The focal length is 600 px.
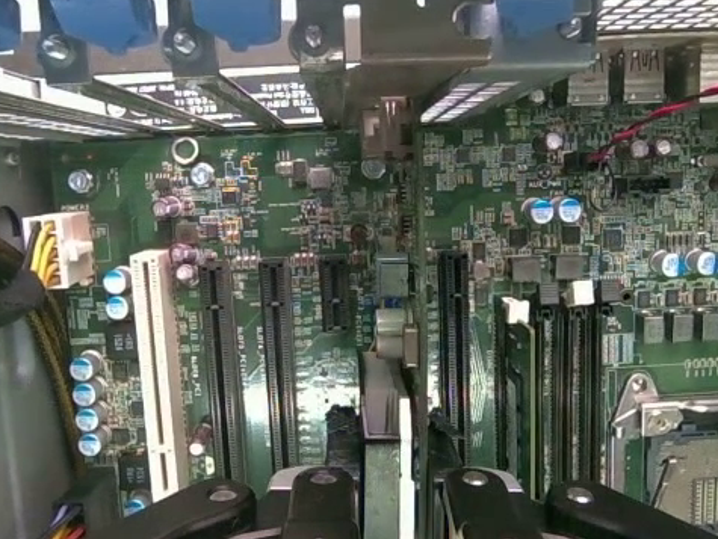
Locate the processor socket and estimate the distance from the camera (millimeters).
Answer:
(702,459), 219 millimeters

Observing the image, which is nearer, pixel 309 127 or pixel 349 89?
pixel 349 89

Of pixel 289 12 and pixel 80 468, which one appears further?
pixel 80 468

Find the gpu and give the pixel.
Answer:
(387,332)

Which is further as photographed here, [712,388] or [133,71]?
[712,388]

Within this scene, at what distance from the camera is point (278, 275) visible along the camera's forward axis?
0.21 metres

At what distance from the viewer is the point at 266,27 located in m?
0.09

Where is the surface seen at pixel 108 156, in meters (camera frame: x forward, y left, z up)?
(0.200, 0.085, 0.039)

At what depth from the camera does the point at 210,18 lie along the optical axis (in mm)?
82

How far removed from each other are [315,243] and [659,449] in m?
0.15

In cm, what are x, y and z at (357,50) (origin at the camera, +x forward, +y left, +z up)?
(9.4, 0.0, 3.5)

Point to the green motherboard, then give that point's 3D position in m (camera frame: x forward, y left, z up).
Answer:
[269, 201], at (0.204, 0.031, 0.023)

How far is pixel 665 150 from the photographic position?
0.632 feet

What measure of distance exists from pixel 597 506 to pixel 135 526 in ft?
0.24

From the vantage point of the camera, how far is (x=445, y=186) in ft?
0.67

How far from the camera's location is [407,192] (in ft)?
0.67

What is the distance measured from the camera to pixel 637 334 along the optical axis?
0.21 m

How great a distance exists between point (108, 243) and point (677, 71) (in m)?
0.20

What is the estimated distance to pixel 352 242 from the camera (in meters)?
0.21

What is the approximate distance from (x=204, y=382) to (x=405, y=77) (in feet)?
0.47
